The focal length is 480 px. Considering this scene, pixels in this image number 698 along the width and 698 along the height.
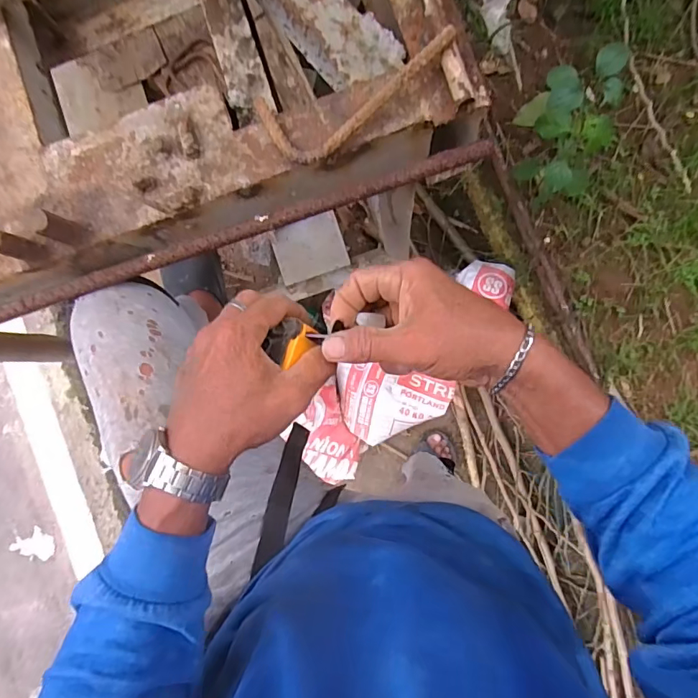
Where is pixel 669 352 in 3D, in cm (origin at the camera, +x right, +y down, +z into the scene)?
(61.8, 0.8, 91.7)

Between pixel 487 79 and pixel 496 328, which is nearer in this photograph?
pixel 496 328

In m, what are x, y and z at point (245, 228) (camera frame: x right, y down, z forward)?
(-0.096, -0.112, 0.443)

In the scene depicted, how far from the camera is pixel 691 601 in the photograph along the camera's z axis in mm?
264

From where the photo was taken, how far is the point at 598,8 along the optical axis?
3.064 ft

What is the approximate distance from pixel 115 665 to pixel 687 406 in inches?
39.85

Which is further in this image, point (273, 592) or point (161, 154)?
point (161, 154)

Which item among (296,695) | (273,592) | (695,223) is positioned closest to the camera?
(296,695)

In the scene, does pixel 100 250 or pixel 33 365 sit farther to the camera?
pixel 33 365

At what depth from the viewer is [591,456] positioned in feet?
0.954

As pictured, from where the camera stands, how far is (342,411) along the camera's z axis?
3.970ft

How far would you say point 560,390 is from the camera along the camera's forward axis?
0.957 feet

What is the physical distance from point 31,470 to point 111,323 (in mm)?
1436

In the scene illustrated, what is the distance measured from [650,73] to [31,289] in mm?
1141

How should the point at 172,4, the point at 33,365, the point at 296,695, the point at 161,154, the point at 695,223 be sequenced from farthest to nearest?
the point at 33,365
the point at 695,223
the point at 172,4
the point at 161,154
the point at 296,695

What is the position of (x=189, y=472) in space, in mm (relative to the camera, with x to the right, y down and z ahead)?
(-97, 76, 291)

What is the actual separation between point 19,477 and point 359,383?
121.1cm

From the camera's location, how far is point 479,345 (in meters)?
0.294

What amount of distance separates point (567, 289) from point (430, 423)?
0.547m

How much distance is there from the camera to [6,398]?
61.80 inches

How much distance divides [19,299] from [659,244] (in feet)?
3.435

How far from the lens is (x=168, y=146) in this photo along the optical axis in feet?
1.392

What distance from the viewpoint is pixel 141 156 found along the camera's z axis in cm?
43.1
